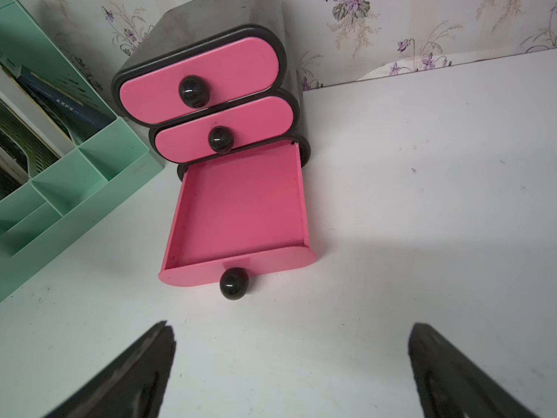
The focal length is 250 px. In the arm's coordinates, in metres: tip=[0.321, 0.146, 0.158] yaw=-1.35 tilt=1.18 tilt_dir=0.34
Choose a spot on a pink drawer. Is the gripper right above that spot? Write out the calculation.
Pink drawer: at (260, 119)
Going straight down, the gripper lands at: (337, 382)
Gap right in the picture ~ -0.050 m
Gap up in the picture ~ 0.235 m
Picture right, in the arm's axes = (cos(yaw), sin(yaw)) = (cos(-1.35), sin(-1.35)) = (0.219, -0.976)
Picture up, in the arm's axes = (-sin(yaw), cos(yaw)) = (0.976, 0.219)
Move = gap right * picture right + gap up * picture up = -0.050 * (0.219, -0.976) + 0.235 * (0.976, 0.219) = (0.218, 0.100) m
Goal = tip + move = (0.321, 0.146) + (0.218, 0.100) = (0.539, 0.246) m
Distance to move = sqrt(0.218**2 + 0.100**2) = 0.240 m
Lined up (within 0.02 m)? 0.240 >= 0.02, so no
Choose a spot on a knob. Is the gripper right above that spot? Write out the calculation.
Knob: at (194, 93)
Going straight down, the gripper lands at: (337, 382)
Gap right in the picture ~ -0.097 m
Gap up in the picture ~ 0.211 m
Picture right, in the arm's axes = (cos(yaw), sin(yaw)) = (cos(-1.35), sin(-1.35)) = (0.219, -0.976)
Picture up, in the arm's axes = (-sin(yaw), cos(yaw)) = (0.976, 0.219)
Move = gap right * picture right + gap up * picture up = -0.097 * (0.219, -0.976) + 0.211 * (0.976, 0.219) = (0.185, 0.141) m
Goal = tip + move = (0.321, 0.146) + (0.185, 0.141) = (0.506, 0.287) m
Distance to move = sqrt(0.185**2 + 0.141**2) = 0.233 m
Lined up (within 0.02 m)? 0.233 >= 0.02, so no
